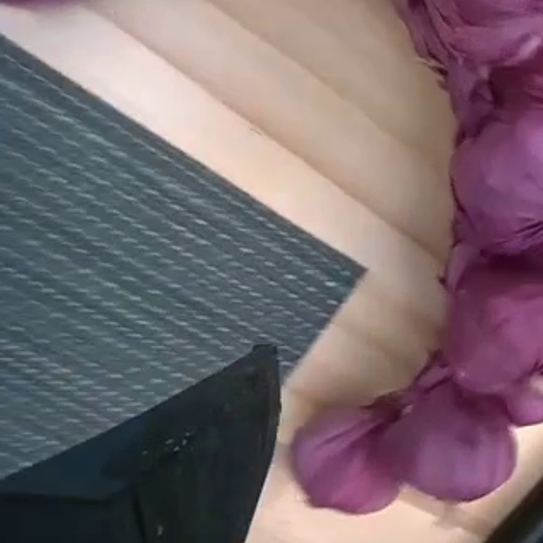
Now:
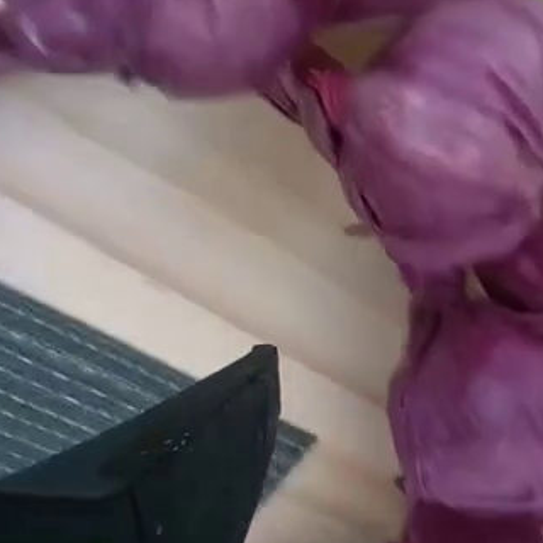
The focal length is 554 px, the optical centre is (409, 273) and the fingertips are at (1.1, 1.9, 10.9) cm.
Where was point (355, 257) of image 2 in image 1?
[410, 115]
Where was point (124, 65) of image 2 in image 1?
out of view
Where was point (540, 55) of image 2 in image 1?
out of view
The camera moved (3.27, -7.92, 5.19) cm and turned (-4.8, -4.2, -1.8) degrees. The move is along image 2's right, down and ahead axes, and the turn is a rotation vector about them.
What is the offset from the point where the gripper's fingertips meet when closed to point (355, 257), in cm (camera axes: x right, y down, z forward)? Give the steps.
Match in image 1: (410, 115)
Lens distortion: small
With the camera's turn undone = (410, 115) rotated by (4.8, 4.2, 1.8) degrees = (457, 64)
Shift in y = 64 - 257 = -193 px
Pixels from centre = 64 - 273 = -209 px
Depth = (focal length * move down - pixels from centre * move ahead) / shift = (554 * (-7.92) - (-209) * 5.19) / (-193) = (-4387.68 - (-1084.71)) / (-193) = -3302.97 / (-193) = 17.1 cm
Right of the camera = (x - centre x) * depth / focal length = (355 - 409) * 17.1 / 554 = -1.7 cm
Down from the camera = (y - centre y) * depth / focal length = (257 - 273) * 17.1 / 554 = -0.5 cm
Offset = (right, down, depth) - fingertips = (-1.7, -0.5, 17.1) - (1.1, 1.9, 10.9) = (-2.8, -2.4, 6.2) cm
Would the fingertips close on that exact spot? no
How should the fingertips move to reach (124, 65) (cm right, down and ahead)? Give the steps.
Match in image 1: out of view, so can't triangulate
Depth by eye ≈ 9.3 cm
Right of the camera = (x - centre x) * depth / focal length = (124 - 409) * 9.3 / 554 = -4.8 cm
Down from the camera = (y - centre y) * depth / focal length = (65 - 273) * 9.3 / 554 = -3.5 cm
Offset = (right, down, depth) - fingertips = (-4.8, -3.5, 9.3) - (1.1, 1.9, 10.9) = (-5.9, -5.4, -1.6) cm
Would the fingertips close on that exact spot? no
